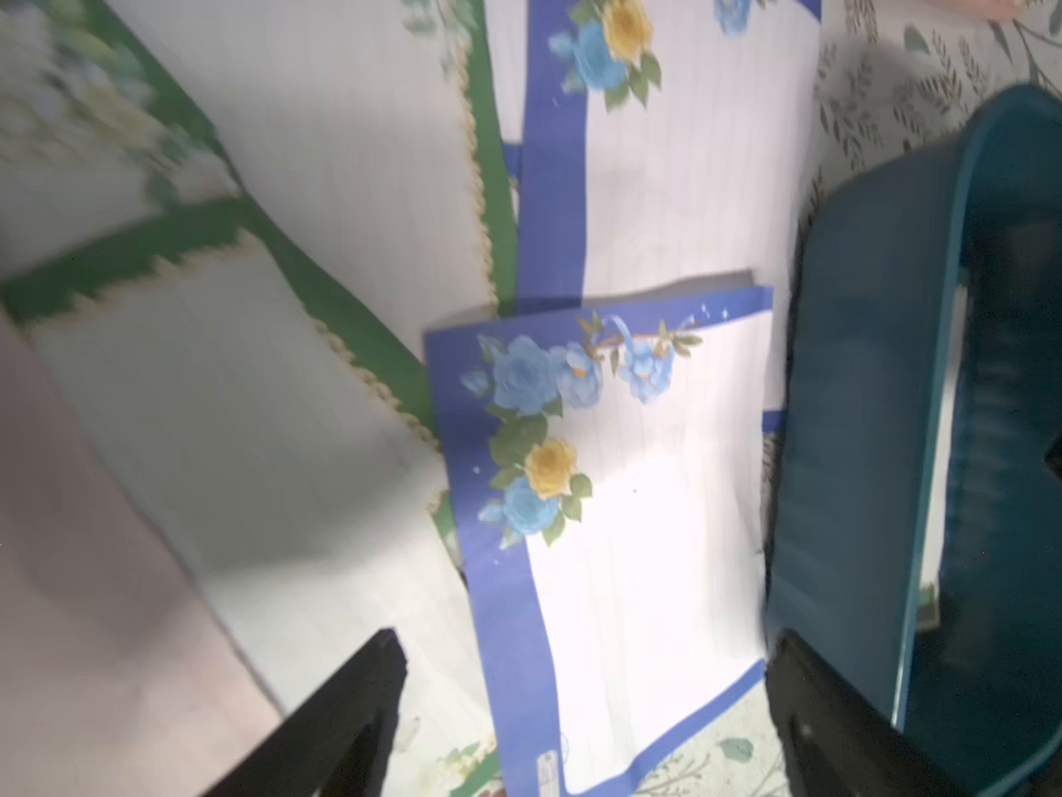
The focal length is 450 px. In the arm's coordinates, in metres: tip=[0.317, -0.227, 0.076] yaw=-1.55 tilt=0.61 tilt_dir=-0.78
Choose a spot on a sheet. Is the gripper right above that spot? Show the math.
Sheet: at (599, 408)
Where the gripper would land: (515, 565)
Offset right in the picture ≈ 0.027 m
Offset up in the picture ≈ 0.044 m
Picture right, in the arm's axes = (cos(yaw), sin(yaw)) = (cos(-1.55), sin(-1.55)) = (0.021, -1.000)
Picture up, in the arm's axes = (-sin(yaw), cos(yaw)) = (1.000, 0.021)
Move = offset right × picture right + offset up × picture up = 0.027 × (0.021, -1.000) + 0.044 × (1.000, 0.021) = (0.045, -0.026) m
Goal = tip + move = (0.317, -0.227) + (0.045, -0.026) = (0.362, -0.253) m
Distance to move = √(0.045² + (-0.026)²) = 0.052 m
Lined up (within 0.02 m)? 0.052 ≥ 0.02, so no
